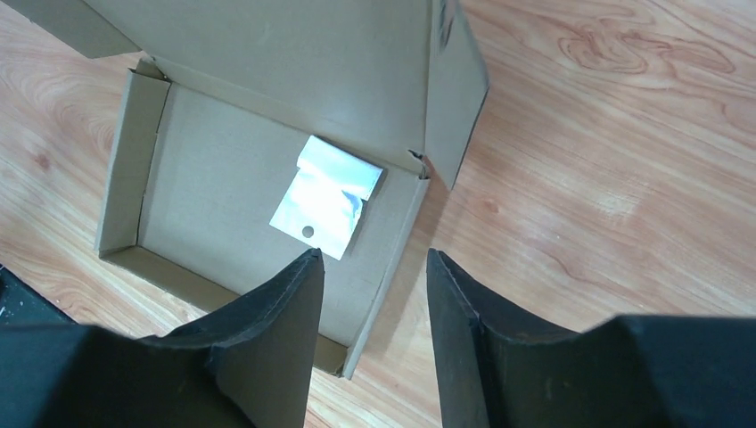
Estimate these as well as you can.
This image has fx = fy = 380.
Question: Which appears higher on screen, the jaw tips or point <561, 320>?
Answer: The jaw tips are higher in the image.

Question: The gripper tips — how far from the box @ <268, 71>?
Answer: It's 108 millimetres.

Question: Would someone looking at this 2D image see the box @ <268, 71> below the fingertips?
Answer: No.

